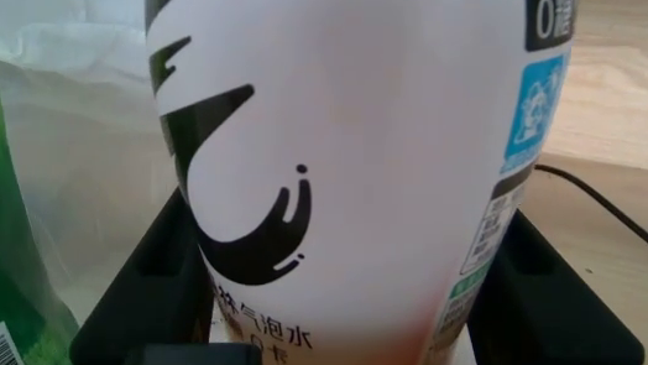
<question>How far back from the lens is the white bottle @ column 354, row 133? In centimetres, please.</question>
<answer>5.3 centimetres</answer>
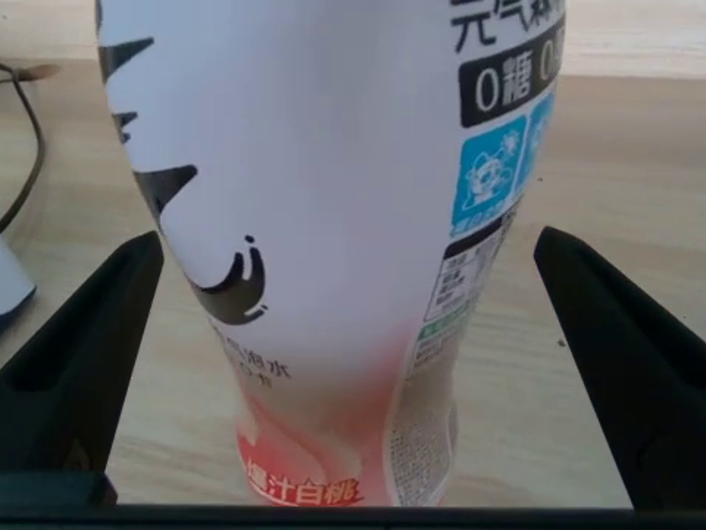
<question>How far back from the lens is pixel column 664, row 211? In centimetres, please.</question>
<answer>25.2 centimetres</answer>
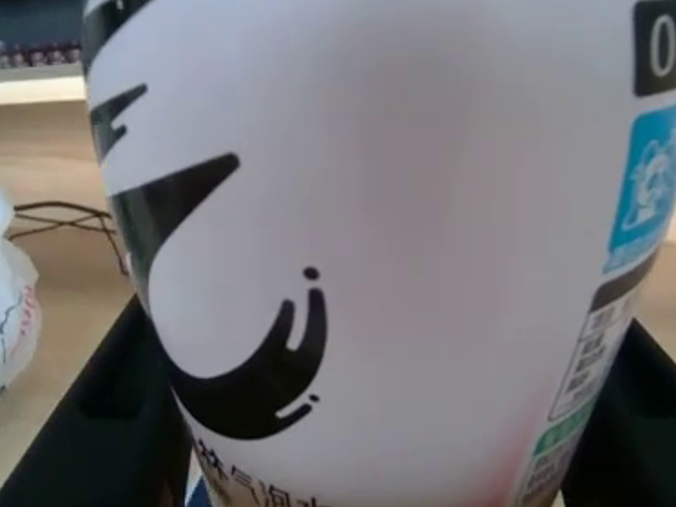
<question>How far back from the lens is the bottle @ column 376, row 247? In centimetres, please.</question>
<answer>5.6 centimetres</answer>
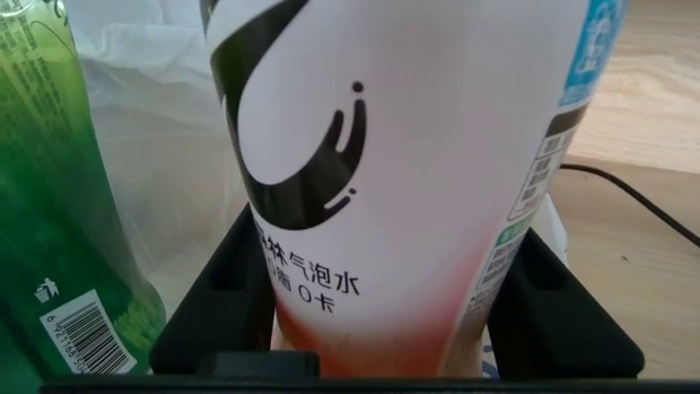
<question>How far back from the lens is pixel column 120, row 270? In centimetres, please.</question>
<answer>11.6 centimetres</answer>
